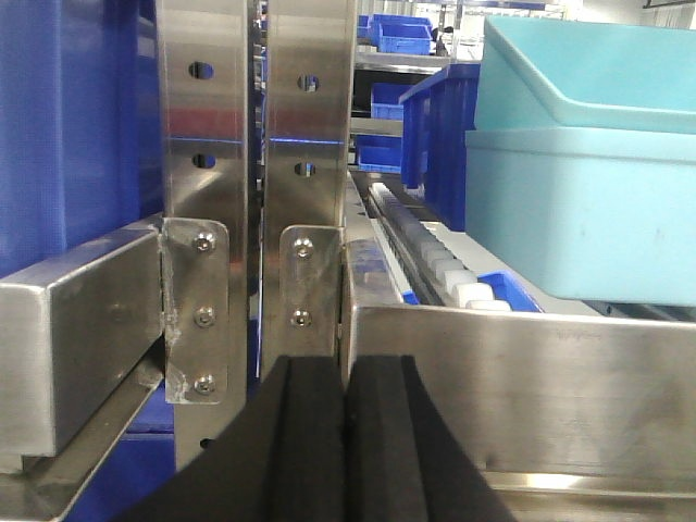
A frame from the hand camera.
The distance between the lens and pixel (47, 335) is 213 mm.
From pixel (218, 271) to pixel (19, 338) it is 128 mm.
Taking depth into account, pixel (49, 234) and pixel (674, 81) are 523 mm apart.
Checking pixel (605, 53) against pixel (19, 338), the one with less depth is pixel (19, 338).
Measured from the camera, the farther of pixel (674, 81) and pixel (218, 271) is pixel (674, 81).
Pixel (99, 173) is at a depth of 336 mm.
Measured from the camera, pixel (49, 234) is 283 mm away.
